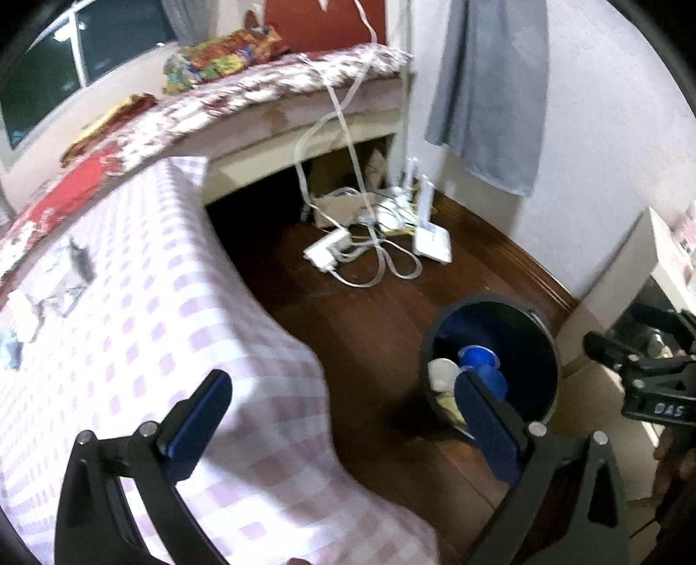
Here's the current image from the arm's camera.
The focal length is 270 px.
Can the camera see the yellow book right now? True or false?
False
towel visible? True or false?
True
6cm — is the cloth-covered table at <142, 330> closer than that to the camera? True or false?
False
